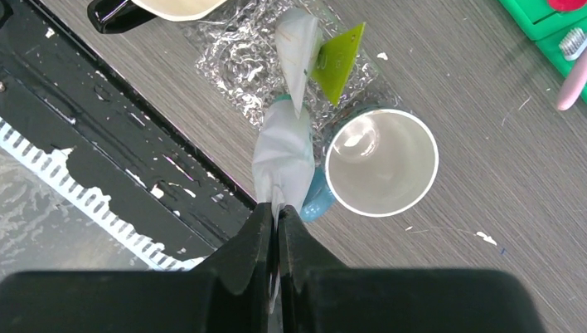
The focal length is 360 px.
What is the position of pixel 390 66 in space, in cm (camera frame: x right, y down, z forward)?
(9.3, -9.6, 34.8)

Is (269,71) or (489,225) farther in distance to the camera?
(489,225)

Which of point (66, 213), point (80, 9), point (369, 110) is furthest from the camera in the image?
point (66, 213)

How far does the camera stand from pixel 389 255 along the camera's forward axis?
40.6 cm

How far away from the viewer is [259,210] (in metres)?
0.133

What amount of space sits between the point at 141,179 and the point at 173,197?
0.037 m

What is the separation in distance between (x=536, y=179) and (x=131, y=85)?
0.428m

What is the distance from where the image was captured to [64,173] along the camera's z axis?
356 mm

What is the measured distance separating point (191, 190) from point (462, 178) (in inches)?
11.23

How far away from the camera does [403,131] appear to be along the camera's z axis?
0.954 ft

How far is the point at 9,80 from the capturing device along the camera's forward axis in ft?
1.073

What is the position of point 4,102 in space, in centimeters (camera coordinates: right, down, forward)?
(-27.8, -6.2, 33.2)

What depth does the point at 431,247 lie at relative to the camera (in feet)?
1.332

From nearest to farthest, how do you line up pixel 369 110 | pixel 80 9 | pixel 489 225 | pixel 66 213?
pixel 369 110 → pixel 80 9 → pixel 66 213 → pixel 489 225

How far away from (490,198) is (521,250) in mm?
78

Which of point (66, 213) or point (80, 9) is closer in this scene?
point (80, 9)

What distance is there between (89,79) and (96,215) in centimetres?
14.0

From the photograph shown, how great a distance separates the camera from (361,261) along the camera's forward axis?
1.335 ft

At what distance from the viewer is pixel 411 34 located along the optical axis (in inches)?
13.41

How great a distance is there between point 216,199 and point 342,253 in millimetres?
152

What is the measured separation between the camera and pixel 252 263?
8.4 centimetres

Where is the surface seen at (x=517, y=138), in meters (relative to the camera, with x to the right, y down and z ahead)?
(0.231, -0.029, 0.375)

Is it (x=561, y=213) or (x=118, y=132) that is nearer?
(x=118, y=132)
